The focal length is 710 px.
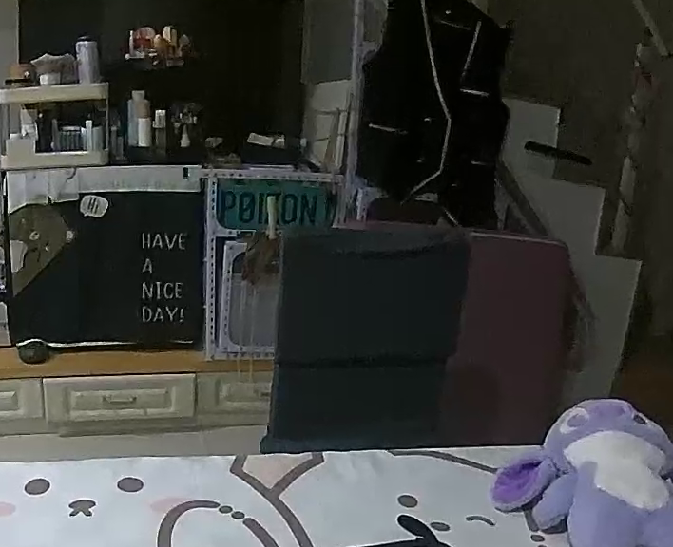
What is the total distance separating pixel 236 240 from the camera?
7.059ft

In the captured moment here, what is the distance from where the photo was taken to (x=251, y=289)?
2.205 m

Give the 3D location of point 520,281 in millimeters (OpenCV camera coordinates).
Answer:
(560, 4, 2130)

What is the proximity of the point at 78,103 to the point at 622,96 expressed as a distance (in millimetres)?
1827

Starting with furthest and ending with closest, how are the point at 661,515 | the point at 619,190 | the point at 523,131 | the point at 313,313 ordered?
the point at 619,190, the point at 523,131, the point at 313,313, the point at 661,515

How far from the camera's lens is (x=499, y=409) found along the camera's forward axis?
221.1 centimetres

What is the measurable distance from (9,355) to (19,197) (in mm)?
527

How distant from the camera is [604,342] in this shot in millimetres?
2614

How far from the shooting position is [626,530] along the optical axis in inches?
21.91

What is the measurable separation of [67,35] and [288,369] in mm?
1567

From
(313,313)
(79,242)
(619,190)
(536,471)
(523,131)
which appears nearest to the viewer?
(536,471)

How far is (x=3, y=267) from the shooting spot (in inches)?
83.82

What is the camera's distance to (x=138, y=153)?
211.1 cm

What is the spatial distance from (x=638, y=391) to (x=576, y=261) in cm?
68.9

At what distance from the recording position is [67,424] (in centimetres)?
212.5

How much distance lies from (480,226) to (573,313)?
1.827ft

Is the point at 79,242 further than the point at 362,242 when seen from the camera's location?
Yes

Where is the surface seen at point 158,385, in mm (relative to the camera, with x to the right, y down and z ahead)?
(-562, 348, 2176)

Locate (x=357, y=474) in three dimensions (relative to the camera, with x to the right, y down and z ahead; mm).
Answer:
(23, 198, 689)

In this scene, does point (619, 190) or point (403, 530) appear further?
point (619, 190)

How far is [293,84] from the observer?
2497 mm

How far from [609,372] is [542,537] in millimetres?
2234

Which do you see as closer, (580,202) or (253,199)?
(253,199)
